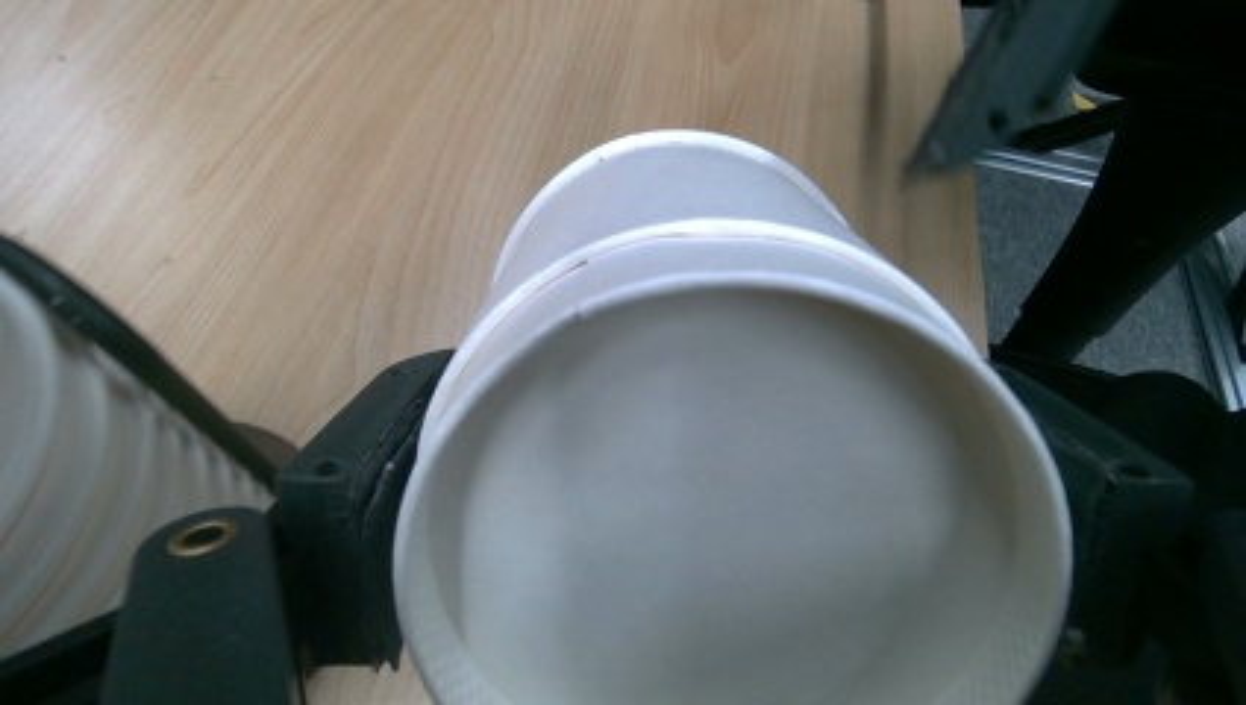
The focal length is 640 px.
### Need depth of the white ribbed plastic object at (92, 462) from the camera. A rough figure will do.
114 mm

